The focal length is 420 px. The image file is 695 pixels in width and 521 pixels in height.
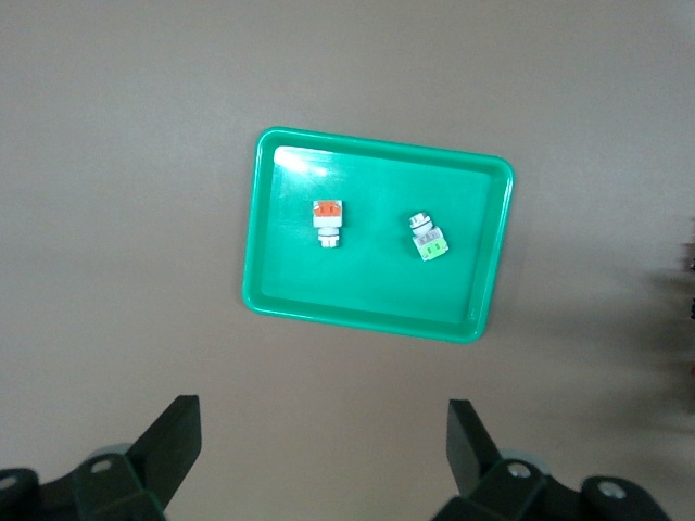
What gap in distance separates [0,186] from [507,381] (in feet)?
2.562

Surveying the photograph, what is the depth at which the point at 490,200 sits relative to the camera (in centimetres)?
56.5

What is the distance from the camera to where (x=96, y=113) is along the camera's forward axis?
57.1cm

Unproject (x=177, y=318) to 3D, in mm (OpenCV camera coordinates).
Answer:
(-256, 79, 619)

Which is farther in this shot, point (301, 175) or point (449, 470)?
point (449, 470)

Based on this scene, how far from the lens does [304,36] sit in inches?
21.36

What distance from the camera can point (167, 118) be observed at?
568 mm

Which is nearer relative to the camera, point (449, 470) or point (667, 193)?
point (667, 193)

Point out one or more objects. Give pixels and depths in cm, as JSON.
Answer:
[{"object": "shallow green plastic tray", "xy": [267, 251], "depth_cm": 59.6}]

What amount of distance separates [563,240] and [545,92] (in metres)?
0.196

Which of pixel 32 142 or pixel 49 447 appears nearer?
pixel 32 142

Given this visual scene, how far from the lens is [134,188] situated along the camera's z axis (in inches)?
23.10

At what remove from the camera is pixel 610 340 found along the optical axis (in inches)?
23.49

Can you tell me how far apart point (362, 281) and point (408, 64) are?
0.968 feet

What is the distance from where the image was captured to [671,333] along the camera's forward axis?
59.1cm

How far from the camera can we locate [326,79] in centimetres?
55.1

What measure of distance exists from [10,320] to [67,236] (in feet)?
0.546

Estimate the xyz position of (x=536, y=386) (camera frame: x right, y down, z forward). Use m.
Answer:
(0.273, 0.179, 0.614)
